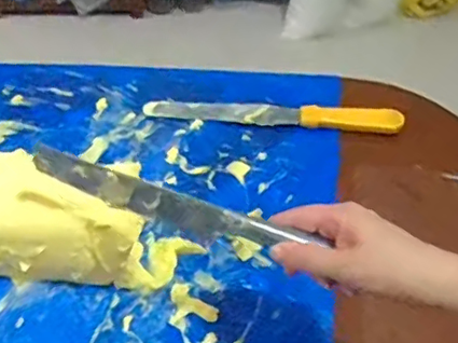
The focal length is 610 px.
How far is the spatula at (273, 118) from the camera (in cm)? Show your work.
Endpoints: (143, 110), (405, 122)
Real size ≈ 33.8 cm
Size in pixels = sqrt((405 - 143)^2 + (122 - 110)^2) = 262 px
Depth = focal length * real size / size in pixels = 610 * 33.8 / 262 = 78.7 cm
